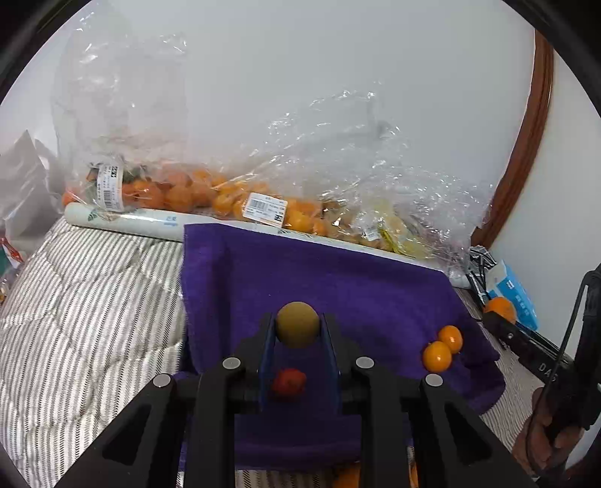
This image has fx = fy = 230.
what is distance of the point at (197, 235) to the camera
0.20 metres.
what is distance of the point at (154, 387) to the camera
0.06 metres.
what is distance of the point at (452, 179) to the camera
0.31 metres.
what is distance of the point at (203, 360) to the camera
0.13 metres.
what is distance of the point at (375, 386) to the camera
0.06 metres.
what is distance of the point at (419, 341) to the camera
0.23 metres.
how far away is the point at (290, 452) from the camera in this shot
0.09 metres.
Give an estimate of the distance between the point at (197, 235) and the point at (419, 341).
0.26 metres.
